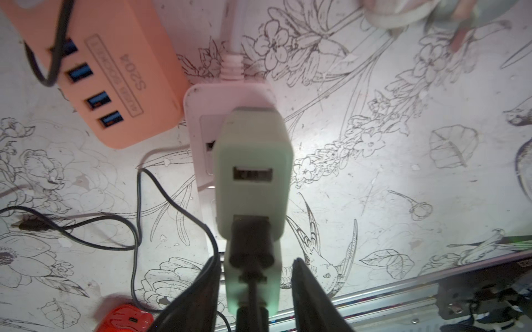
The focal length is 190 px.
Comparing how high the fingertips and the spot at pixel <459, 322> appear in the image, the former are higher.
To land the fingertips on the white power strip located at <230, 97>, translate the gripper 13 mm left, 73 mm up and 34 mm forward.
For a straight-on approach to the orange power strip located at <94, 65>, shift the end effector 74 mm left and 87 mm up.
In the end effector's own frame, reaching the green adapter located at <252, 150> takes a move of 2 mm left, 66 mm up and 11 mm back.
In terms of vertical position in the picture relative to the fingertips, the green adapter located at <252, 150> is further up.
